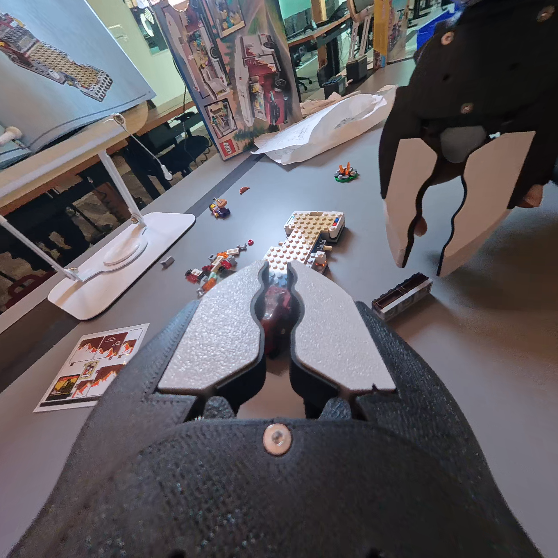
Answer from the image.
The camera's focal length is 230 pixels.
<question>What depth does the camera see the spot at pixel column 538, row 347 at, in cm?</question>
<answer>approx. 14.7 centimeters</answer>
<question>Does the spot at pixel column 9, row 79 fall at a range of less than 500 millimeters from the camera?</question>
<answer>yes</answer>
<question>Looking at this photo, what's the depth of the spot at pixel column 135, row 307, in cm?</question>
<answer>approx. 29.3 centimeters</answer>
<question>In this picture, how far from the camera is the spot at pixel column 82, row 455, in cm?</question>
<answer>approx. 5.0 centimeters</answer>
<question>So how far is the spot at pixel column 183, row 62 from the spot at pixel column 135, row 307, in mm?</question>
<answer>approx. 470 millimeters</answer>
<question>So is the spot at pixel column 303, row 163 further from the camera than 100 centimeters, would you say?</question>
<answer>no</answer>
